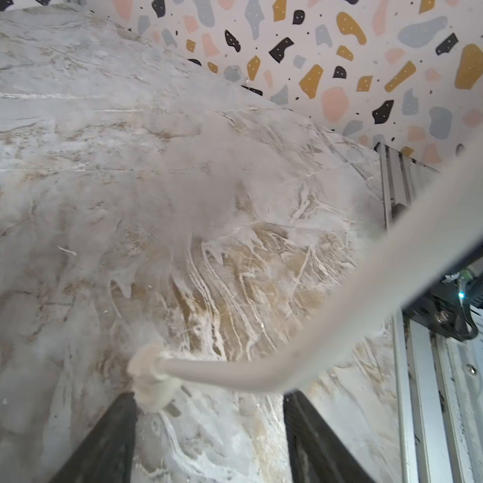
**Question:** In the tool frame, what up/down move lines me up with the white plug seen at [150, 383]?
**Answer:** 7.4cm down.

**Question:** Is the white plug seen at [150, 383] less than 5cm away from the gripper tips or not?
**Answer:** No.

